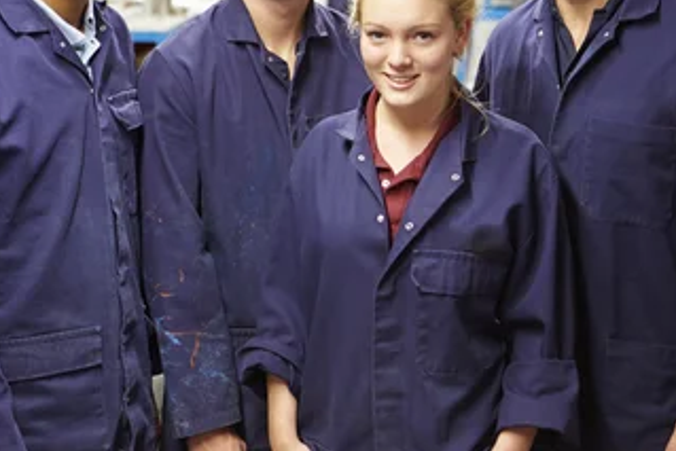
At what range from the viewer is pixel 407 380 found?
6.94 feet

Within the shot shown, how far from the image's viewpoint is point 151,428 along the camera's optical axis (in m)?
2.39

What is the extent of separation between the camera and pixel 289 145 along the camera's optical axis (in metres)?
2.41

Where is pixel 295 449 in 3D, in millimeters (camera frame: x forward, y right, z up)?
(2222, -65, -340)

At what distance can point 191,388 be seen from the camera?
234 cm

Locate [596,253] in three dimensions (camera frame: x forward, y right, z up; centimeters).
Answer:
(229, 40, -4)

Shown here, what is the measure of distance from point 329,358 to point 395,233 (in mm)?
216

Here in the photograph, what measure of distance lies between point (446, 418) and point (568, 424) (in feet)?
0.60

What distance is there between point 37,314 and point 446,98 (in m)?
0.70

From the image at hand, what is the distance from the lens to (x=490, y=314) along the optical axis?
2.14m

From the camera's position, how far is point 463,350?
2115 millimetres

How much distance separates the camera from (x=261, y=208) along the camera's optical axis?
240cm

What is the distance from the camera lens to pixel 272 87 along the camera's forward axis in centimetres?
240

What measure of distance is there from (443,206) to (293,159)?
340mm

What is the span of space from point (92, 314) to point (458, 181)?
2.00 ft

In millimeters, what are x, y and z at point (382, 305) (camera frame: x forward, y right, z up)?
(2103, 64, -116)

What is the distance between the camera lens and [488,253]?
2099 millimetres

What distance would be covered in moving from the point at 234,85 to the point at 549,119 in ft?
1.70
